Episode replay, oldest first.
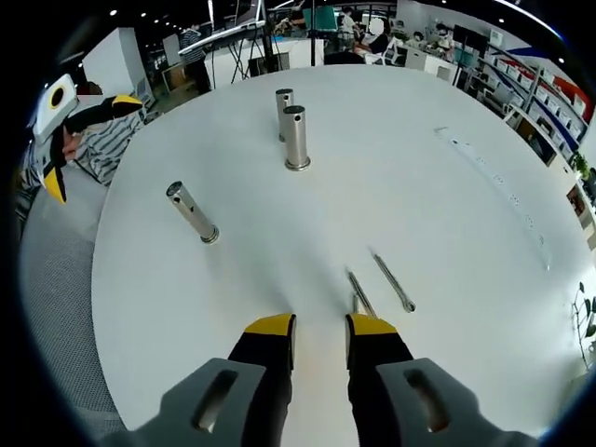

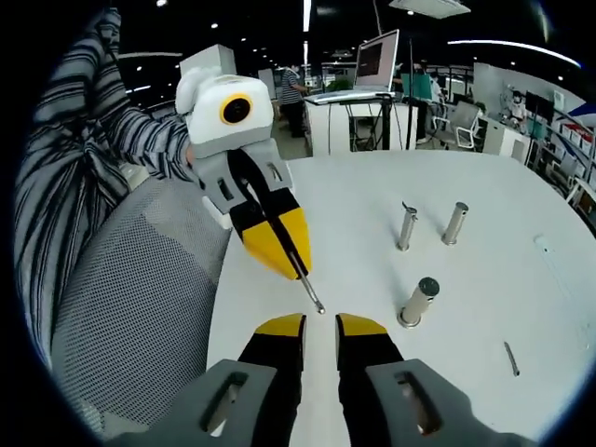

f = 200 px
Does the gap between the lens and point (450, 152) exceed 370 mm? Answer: yes
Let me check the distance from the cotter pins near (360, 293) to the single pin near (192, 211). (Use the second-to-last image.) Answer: 136 mm
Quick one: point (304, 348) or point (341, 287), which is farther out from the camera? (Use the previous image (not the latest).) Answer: point (341, 287)
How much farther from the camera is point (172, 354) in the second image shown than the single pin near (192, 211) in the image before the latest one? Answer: 27 mm
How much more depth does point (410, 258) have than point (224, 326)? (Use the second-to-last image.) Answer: 25 mm
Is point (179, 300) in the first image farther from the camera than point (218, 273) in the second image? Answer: no
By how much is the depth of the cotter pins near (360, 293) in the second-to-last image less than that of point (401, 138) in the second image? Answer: 1587 mm
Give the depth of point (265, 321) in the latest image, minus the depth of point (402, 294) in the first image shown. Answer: 64 mm
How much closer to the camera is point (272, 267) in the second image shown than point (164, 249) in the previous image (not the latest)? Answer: 22 mm
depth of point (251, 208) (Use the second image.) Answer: 139 mm
